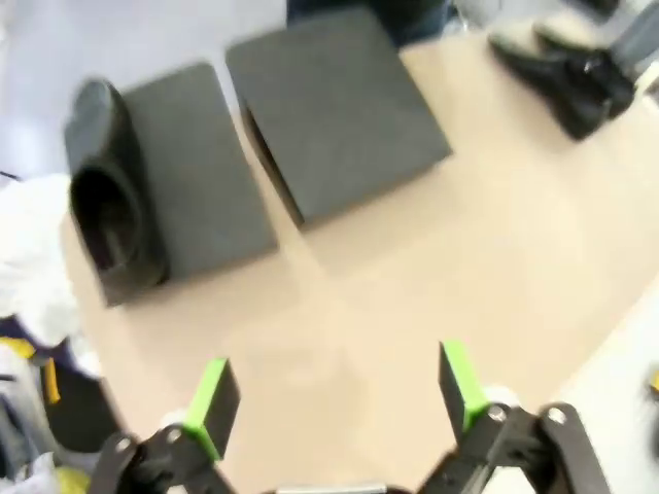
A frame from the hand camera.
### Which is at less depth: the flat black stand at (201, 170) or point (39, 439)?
The flat black stand at (201, 170).

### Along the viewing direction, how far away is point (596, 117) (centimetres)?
Roughly 48.0 centimetres from the viewpoint.

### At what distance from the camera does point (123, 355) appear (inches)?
16.2 inches.

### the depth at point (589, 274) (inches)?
I'd say 18.7 inches.

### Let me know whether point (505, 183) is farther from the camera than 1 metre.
No

